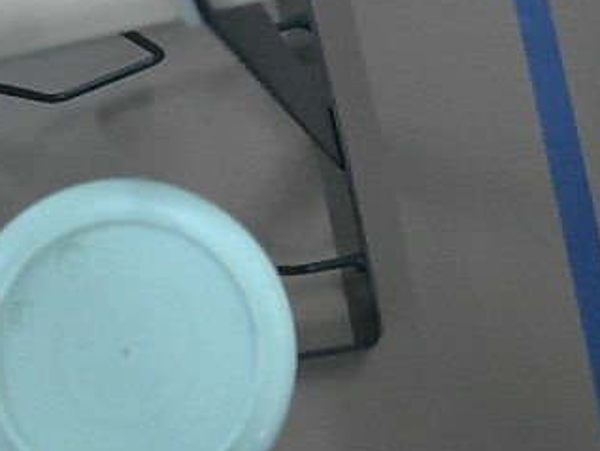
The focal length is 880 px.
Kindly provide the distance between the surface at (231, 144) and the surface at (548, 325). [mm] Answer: Just about 115 mm.
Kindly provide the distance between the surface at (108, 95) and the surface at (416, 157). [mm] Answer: Just about 108 mm.
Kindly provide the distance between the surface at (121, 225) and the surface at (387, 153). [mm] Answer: Just about 147 mm.
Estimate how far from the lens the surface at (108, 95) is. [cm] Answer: It's 30.4 cm away.
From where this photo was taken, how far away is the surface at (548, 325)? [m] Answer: Close to 0.283 m.
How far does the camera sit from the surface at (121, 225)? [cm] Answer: It's about 16.1 cm away.
